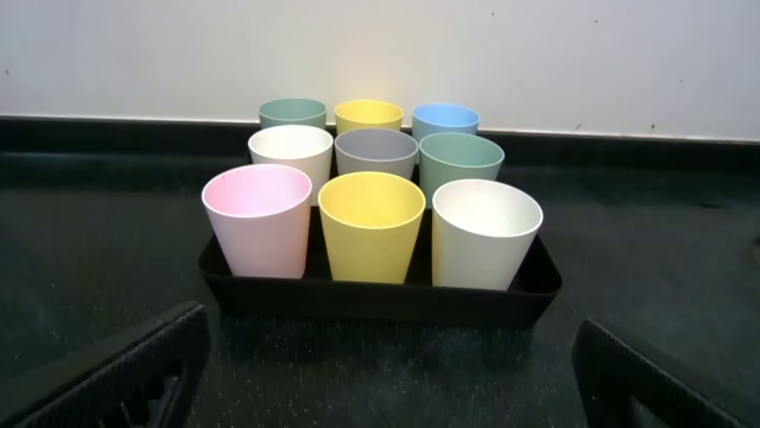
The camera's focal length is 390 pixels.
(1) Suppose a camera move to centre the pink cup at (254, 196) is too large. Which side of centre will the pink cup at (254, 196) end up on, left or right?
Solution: right
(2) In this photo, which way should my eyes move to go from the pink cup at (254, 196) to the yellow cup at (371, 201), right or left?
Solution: right
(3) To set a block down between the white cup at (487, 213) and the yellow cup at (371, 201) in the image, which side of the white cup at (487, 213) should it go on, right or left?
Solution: left
